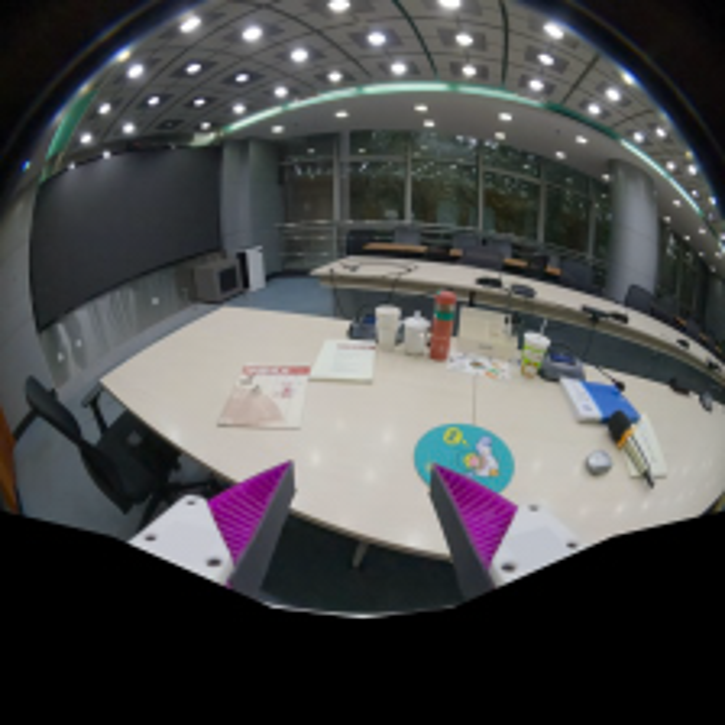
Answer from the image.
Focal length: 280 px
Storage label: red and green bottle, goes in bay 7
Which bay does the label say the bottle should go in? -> Bay 7
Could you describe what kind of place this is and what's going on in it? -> This looks like a large meeting room with long pale tables, dark chairs, a big dark screen on the left wall and many bright ceiling lights. The nearest table holds cups, a red and green bottle, papers and a few other small items. No people are in view.
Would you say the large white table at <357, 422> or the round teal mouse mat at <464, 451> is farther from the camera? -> large white table
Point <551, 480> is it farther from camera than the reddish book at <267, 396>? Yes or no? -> No
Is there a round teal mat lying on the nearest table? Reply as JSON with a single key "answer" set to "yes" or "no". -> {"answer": "yes"}
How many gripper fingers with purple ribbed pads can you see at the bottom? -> There are two gripper fingers with purple ribbed pads.
